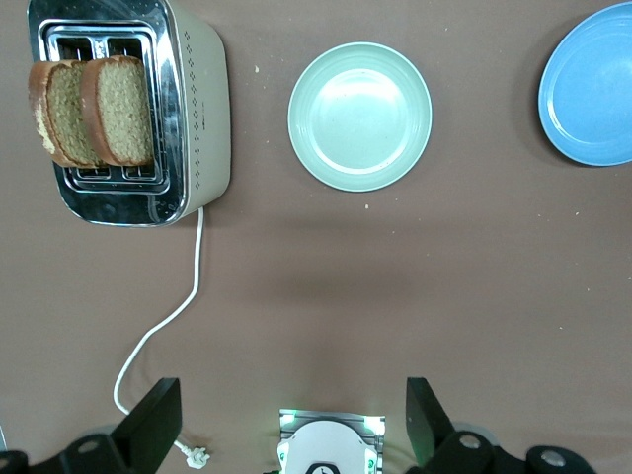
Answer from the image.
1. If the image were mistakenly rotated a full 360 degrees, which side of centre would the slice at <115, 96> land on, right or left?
Left
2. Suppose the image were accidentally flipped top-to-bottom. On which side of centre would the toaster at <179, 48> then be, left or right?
Left
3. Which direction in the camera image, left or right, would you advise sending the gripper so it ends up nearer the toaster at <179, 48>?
Left
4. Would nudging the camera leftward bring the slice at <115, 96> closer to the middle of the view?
Yes
